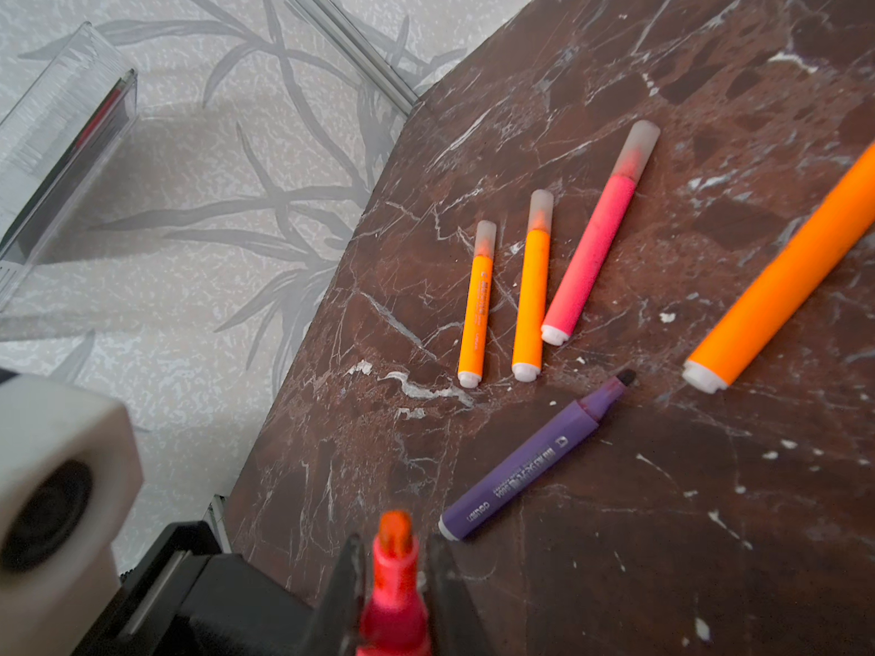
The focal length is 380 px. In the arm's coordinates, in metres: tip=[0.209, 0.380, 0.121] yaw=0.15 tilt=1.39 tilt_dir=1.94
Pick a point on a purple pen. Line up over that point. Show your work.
Purple pen: at (576, 421)
Where the gripper would land: (385, 552)
Error right in the picture ≈ 0.022 m
Error up in the picture ≈ 0.067 m
Picture right, in the arm's axes = (cos(yaw), sin(yaw)) = (cos(0.15), sin(0.15)) = (0.989, 0.149)
Picture up, in the arm's axes = (-sin(yaw), cos(yaw)) = (-0.149, 0.989)
Move = error right * picture right + error up * picture up = 0.022 * (0.989, 0.149) + 0.067 * (-0.149, 0.989) = (0.012, 0.070) m
Target = tip + move = (0.209, 0.380) + (0.012, 0.070) = (0.221, 0.450) m
Length of the move = sqrt(0.012^2 + 0.070^2) = 0.071 m
Lined up already (within 0.02 m)? 0.071 >= 0.02, so no
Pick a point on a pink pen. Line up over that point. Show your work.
Pink pen: at (561, 318)
Where the gripper would land: (385, 552)
Error right in the picture ≈ 0.036 m
Error up in the picture ≈ 0.121 m
Picture right, in the arm's axes = (cos(yaw), sin(yaw)) = (cos(0.15), sin(0.15)) = (0.989, 0.149)
Picture up, in the arm's axes = (-sin(yaw), cos(yaw)) = (-0.149, 0.989)
Move = error right * picture right + error up * picture up = 0.036 * (0.989, 0.149) + 0.121 * (-0.149, 0.989) = (0.018, 0.125) m
Target = tip + move = (0.209, 0.380) + (0.018, 0.125) = (0.227, 0.505) m
Length of the move = sqrt(0.018^2 + 0.125^2) = 0.126 m
Lined up already (within 0.02 m)? 0.126 >= 0.02, so no
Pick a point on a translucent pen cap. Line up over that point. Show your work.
Translucent pen cap: at (643, 135)
Where the gripper would land: (385, 552)
Error right in the picture ≈ 0.121 m
Error up in the picture ≈ 0.197 m
Picture right, in the arm's axes = (cos(yaw), sin(yaw)) = (cos(0.15), sin(0.15)) = (0.989, 0.149)
Picture up, in the arm's axes = (-sin(yaw), cos(yaw)) = (-0.149, 0.989)
Move = error right * picture right + error up * picture up = 0.121 * (0.989, 0.149) + 0.197 * (-0.149, 0.989) = (0.090, 0.213) m
Target = tip + move = (0.209, 0.380) + (0.090, 0.213) = (0.299, 0.593) m
Length of the move = sqrt(0.090^2 + 0.213^2) = 0.231 m
Lined up already (within 0.02 m)? 0.231 >= 0.02, so no
